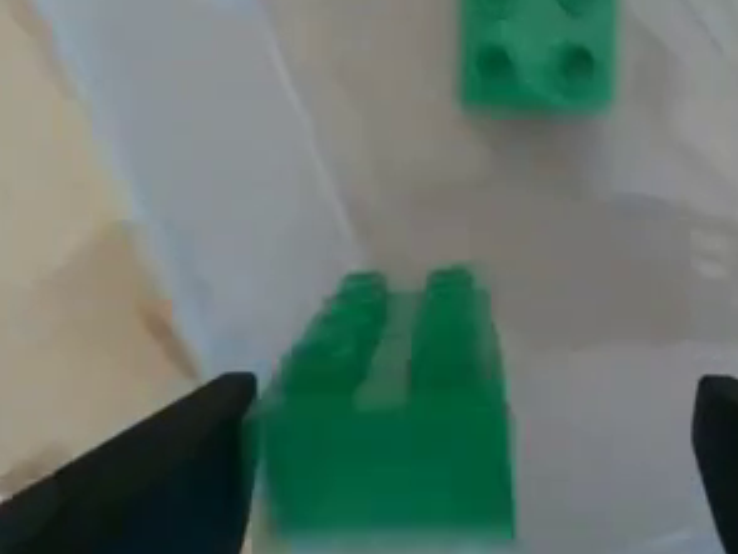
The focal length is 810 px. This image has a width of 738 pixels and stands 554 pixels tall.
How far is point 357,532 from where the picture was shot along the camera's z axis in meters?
0.091

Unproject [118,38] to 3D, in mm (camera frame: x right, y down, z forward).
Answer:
(-63, -60, 205)

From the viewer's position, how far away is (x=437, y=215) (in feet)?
0.640

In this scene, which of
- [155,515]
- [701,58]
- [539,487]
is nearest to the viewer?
[155,515]

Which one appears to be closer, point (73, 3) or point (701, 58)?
point (701, 58)

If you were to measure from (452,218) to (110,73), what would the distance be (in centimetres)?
9.4

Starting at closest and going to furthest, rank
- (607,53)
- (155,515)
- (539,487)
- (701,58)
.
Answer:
(155,515)
(607,53)
(701,58)
(539,487)

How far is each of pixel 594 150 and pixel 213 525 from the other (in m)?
0.132

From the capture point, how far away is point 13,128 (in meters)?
0.213

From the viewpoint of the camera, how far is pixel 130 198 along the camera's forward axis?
21.0 cm

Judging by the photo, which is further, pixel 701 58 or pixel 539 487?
pixel 539 487

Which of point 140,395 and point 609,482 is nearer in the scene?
point 609,482

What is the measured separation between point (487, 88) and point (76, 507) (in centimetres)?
11.9

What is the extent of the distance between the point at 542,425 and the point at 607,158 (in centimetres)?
6.6

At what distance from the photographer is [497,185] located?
191mm

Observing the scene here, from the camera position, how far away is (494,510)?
8.8 cm

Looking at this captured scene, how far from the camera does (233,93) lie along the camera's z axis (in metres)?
0.201

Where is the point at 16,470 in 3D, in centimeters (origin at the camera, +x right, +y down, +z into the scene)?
(-9.7, 5.3, 22.7)

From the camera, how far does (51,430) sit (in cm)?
22.4

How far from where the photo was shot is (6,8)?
20.9cm

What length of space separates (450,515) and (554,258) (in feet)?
0.367

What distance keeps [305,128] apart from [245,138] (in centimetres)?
1.6

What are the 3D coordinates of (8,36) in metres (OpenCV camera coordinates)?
(-0.092, -0.062, 0.210)
